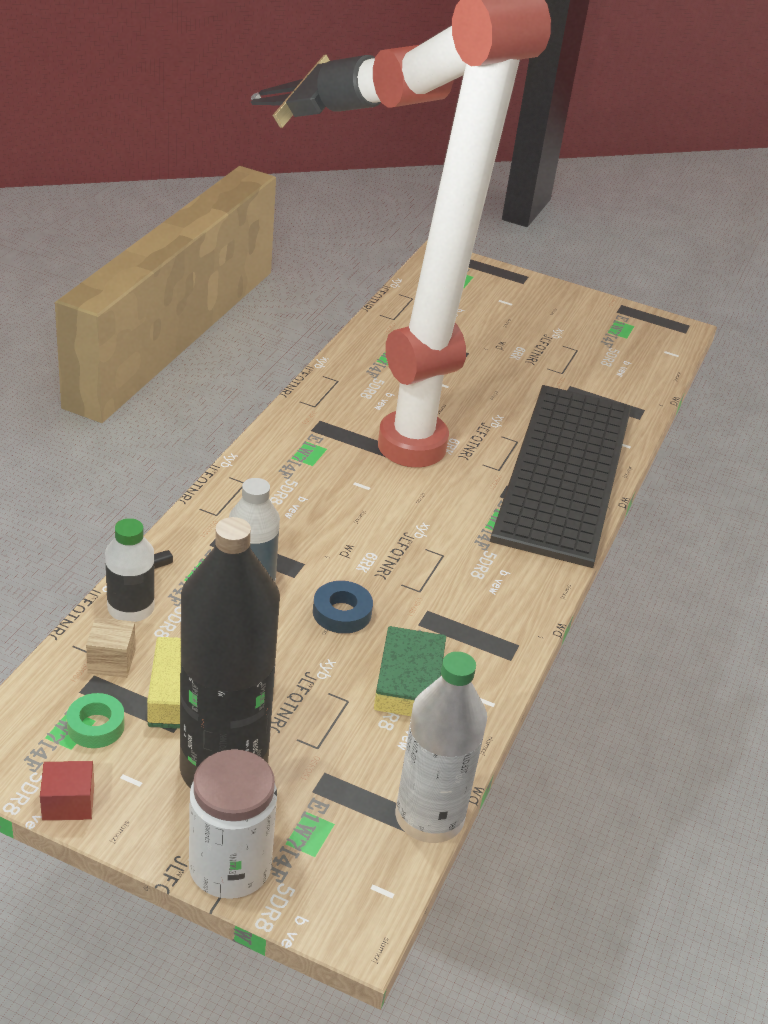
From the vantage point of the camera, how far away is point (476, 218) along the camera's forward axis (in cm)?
153.7

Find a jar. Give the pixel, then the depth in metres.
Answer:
[232,823], 1.156 metres

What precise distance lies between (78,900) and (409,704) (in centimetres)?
78.3

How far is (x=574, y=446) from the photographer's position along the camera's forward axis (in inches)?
70.96

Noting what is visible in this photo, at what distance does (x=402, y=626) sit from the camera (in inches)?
60.03

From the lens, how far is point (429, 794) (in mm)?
1253

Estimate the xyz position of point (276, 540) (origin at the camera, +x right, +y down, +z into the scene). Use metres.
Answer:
(-0.120, 0.032, 1.499)

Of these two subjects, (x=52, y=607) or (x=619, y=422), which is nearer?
(x=619, y=422)

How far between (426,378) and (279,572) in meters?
0.316

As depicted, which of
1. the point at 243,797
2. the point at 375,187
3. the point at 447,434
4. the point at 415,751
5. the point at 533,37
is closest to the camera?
the point at 243,797

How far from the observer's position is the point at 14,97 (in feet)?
11.260

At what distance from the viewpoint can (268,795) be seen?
1.163 m

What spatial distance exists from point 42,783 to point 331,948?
31.1 centimetres

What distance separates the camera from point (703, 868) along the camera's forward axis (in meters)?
2.082

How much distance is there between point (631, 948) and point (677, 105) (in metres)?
2.895

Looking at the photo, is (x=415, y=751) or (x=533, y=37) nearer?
(x=415, y=751)

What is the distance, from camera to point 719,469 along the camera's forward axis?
2.909m

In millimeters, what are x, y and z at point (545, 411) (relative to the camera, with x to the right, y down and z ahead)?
(224, -139, 1860)
